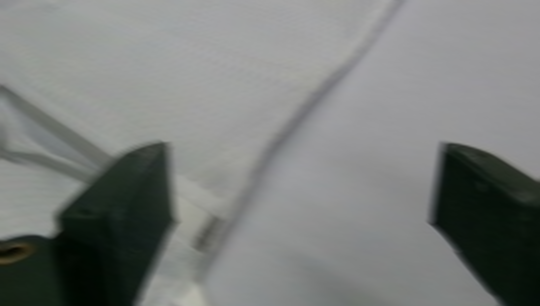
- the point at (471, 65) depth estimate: 0.217 meters.
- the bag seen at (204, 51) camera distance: 0.265 meters.
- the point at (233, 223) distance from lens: 0.172 meters.
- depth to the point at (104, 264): 0.069 meters.
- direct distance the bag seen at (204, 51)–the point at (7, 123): 0.133 meters.
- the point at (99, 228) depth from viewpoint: 0.067 meters.
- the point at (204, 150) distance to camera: 0.201 meters.
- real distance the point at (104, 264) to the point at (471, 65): 0.224 meters.
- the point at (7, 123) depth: 0.237 meters.
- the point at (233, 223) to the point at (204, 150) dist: 0.048 meters.
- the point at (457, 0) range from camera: 0.264 meters.
